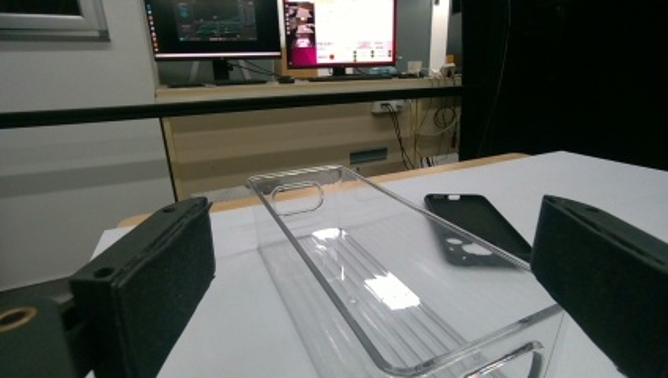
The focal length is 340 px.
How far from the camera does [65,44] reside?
1.097 meters

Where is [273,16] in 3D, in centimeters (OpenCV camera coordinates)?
(-30.3, -84.2, 166.5)

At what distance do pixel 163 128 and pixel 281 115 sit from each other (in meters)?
0.469

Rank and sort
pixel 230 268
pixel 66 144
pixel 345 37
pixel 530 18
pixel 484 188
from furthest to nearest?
pixel 345 37 → pixel 530 18 → pixel 66 144 → pixel 484 188 → pixel 230 268

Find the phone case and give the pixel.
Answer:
(473, 229)

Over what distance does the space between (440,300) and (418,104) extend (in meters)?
1.584

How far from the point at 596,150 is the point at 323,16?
1.351 m

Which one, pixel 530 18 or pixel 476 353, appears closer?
pixel 476 353

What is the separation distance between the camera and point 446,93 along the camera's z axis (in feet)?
4.528

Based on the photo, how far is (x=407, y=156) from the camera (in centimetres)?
177.9

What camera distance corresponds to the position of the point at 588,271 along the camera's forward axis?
0.243 ft

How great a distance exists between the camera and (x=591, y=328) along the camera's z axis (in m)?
0.075

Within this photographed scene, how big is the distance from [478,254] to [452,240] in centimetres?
2.0

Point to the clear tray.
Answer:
(378,276)

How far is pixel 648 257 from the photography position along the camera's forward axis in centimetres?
6.2

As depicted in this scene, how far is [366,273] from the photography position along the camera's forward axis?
29.8 centimetres

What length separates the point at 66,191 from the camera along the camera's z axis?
3.966ft

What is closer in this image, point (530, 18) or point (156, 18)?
point (530, 18)

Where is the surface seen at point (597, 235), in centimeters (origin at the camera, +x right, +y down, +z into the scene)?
(5.5, 1.0, 7.2)
